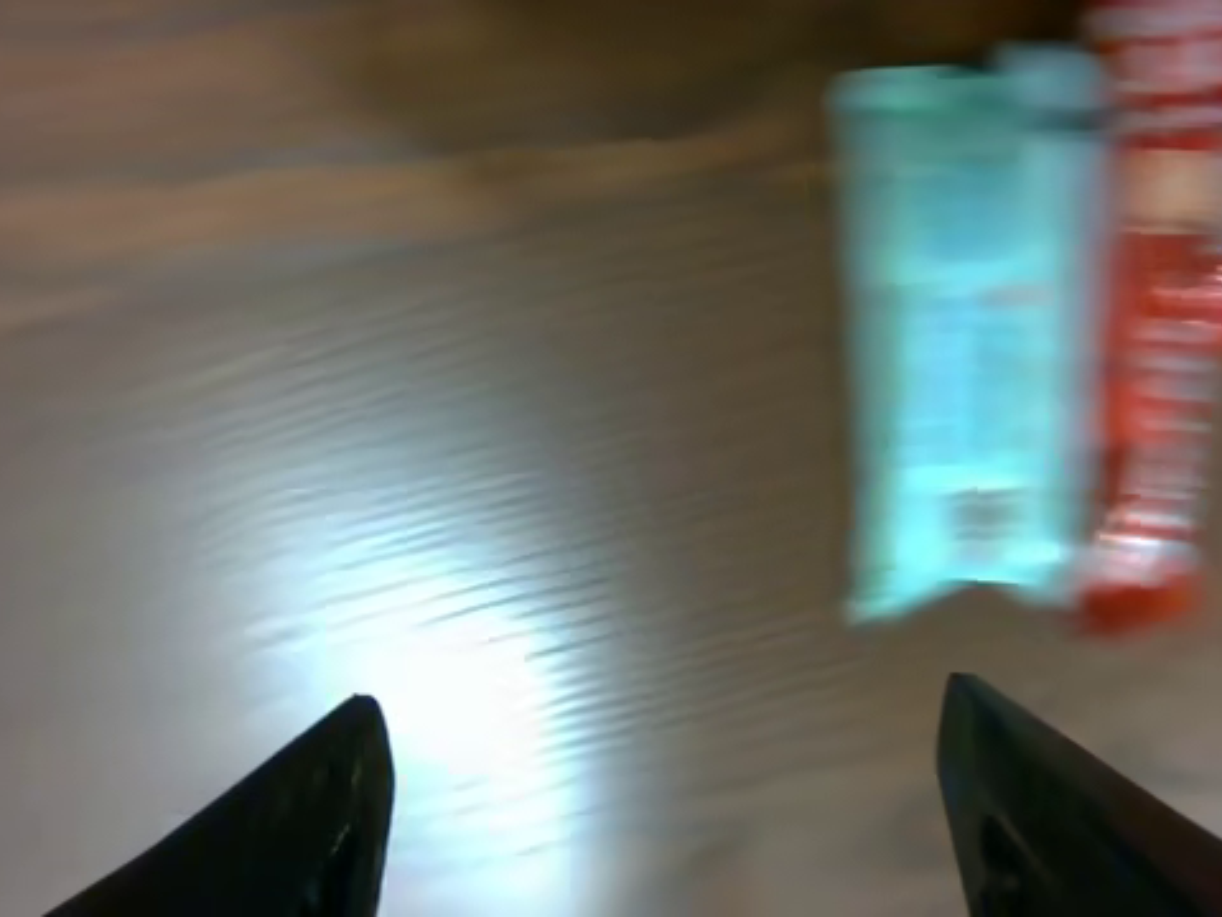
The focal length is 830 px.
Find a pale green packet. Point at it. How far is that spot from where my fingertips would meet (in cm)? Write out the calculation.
Where the fingertips would meet: at (642, 758), depth ≈ 9.5 cm
Pale green packet: at (971, 164), depth ≈ 17.0 cm
Ahead = object depth − fingertip depth = 17.0 − 9.5 = 7.5 cm
Right of the fingertips ≈ 6.8 cm
Down from the fingertips ≈ -9.5 cm
Distance = √(ahead² + right² + down²) = √(7.5² + 6.8² + (-9.5)²) = 13.9 cm
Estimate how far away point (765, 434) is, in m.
0.200
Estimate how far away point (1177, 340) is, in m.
0.176
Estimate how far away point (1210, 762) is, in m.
0.264
